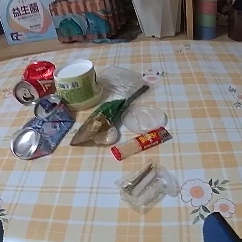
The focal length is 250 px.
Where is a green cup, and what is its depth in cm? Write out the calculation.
Location: (77, 84)
Opposite edges: (56, 94), (97, 79)
Size in the image = √((97 - 56)² + (94 - 79)²) = 44 px
Physical size ≈ 7.6 cm
Depth = focal length · physical size / size in the image = 250 · 7.6 / 44 = 43.2 cm
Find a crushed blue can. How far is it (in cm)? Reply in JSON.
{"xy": [43, 132], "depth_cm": 38.9}
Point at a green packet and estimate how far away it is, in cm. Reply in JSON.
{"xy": [99, 122], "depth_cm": 35.5}
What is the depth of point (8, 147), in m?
0.391
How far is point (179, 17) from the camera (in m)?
0.683
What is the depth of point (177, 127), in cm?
36.5
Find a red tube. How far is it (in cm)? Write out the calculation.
Location: (141, 142)
Opposite edges: (112, 155), (168, 131)
Size in the image = √((168 - 112)² + (155 - 131)²) = 61 px
Physical size ≈ 8.8 cm
Depth = focal length · physical size / size in the image = 250 · 8.8 / 61 = 36.1 cm
